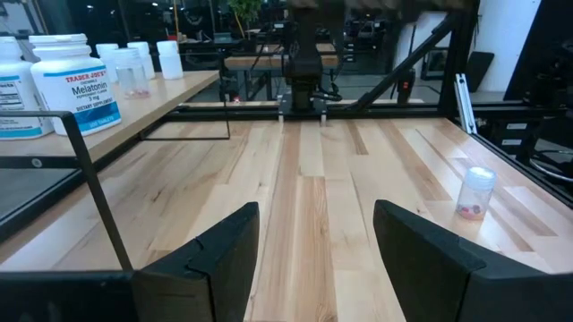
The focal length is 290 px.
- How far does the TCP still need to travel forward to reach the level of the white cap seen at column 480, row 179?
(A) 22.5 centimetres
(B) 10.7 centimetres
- A
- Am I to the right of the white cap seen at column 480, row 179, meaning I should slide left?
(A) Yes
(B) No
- B
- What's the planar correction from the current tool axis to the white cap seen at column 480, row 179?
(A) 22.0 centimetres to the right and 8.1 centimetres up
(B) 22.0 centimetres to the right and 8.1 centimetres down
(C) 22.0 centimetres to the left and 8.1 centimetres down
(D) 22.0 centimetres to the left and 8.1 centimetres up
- B
